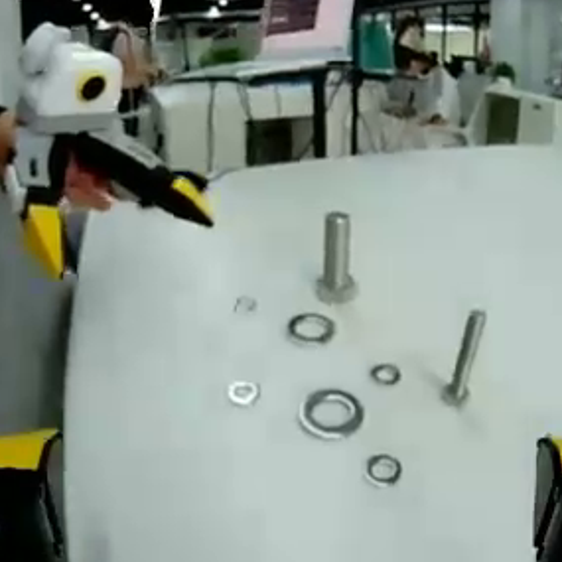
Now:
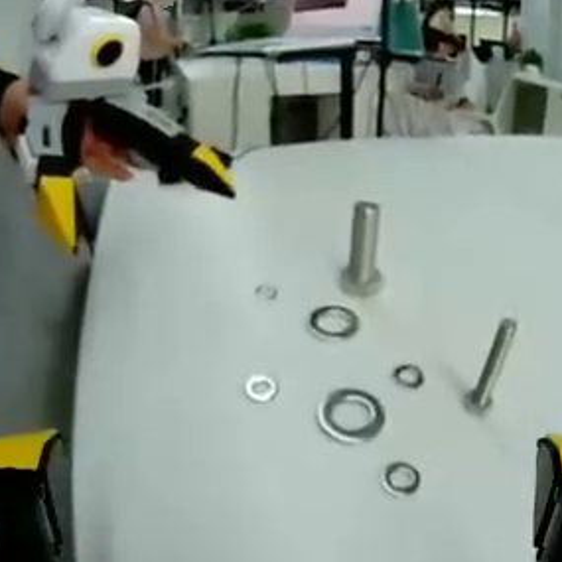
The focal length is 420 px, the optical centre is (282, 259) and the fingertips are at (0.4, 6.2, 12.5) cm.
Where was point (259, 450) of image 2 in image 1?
[243, 450]
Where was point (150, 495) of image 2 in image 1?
[141, 498]
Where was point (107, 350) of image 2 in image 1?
[94, 365]
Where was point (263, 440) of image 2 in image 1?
[248, 442]
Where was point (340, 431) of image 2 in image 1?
[320, 428]
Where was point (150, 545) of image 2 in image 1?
[142, 544]
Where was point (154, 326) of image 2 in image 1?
[138, 341]
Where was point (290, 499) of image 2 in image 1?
[276, 494]
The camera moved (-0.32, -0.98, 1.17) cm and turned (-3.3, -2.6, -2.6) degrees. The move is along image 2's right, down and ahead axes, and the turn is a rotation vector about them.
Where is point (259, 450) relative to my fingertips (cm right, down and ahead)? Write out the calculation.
Same point in image 1: (243, 450)
Lens distortion: large, but it has little effect on this depth
Corrected for the turn = (243, 450) rotated by (3.3, 2.6, 2.6) degrees = (255, 419)
Parallax in y = 419 − 450 = -31 px
Pixels from centre = 419 − 259 = 160 px
Depth = (focal length × move down − pixels from centre × move ahead) / parallax = (420 × (-0.98) − 160 × 1.17) / (-31) = (-411.6 − 187.2) / (-31) = -598.8 / (-31) = 19.3 cm
Right of the camera ≈ -1.1 cm
Down from the camera ≈ 9.5 cm
Offset = (right, down, depth) − fingertips = (-1.1, 9.5, 19.3) − (0.4, 6.2, 12.5) = (-1.5, 3.3, 6.8) cm
Between the fingers? no
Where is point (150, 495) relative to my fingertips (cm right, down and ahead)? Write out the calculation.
Same point in image 1: (141, 498)
Lens distortion: large, but it has little effect on this depth
Corrected for the turn = (141, 498) rotated by (3.3, 2.6, 2.6) degrees = (156, 458)
Parallax in y = 458 − 495 = -37 px
Pixels from centre = 458 − 259 = 199 px
Depth = (focal length × move down − pixels from centre × move ahead) / parallax = (420 × (-0.98) − 199 × 1.17) / (-37) = (-411.6 − 232.83) / (-37) = -644.43 / (-37) = 17.4 cm
Right of the camera ≈ -6.4 cm
Down from the camera ≈ 11.5 cm
Offset = (right, down, depth) − fingertips = (-6.4, 11.5, 17.4) − (0.4, 6.2, 12.5) = (-6.8, 5.3, 4.9) cm
Between the fingers? no
